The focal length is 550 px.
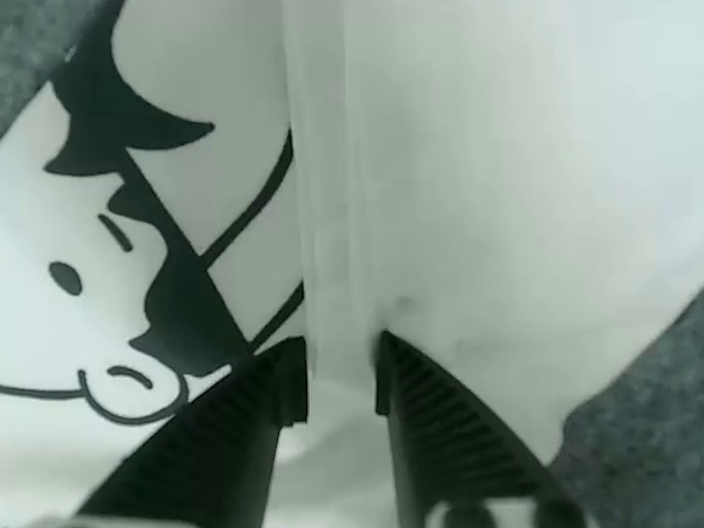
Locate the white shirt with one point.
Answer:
(500, 146)

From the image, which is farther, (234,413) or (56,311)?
(56,311)

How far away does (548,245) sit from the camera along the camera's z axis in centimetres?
12.7

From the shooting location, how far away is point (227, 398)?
0.350 feet

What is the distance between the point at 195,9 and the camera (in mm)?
112

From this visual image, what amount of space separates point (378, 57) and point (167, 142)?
5.1 centimetres

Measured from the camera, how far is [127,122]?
0.12 meters

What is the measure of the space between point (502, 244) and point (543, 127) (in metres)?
0.03

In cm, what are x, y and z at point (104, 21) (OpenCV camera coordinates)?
(-5.1, -5.0, 11.2)

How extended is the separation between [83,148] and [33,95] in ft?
0.05

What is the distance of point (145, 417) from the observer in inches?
6.23

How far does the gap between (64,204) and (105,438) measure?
7.2 cm

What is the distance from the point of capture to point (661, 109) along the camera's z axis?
0.398ft

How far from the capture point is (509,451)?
0.300ft

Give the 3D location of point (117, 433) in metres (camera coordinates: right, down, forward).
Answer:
(-0.068, 0.049, 0.161)

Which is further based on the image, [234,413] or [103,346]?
[103,346]

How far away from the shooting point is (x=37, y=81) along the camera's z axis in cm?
11.7
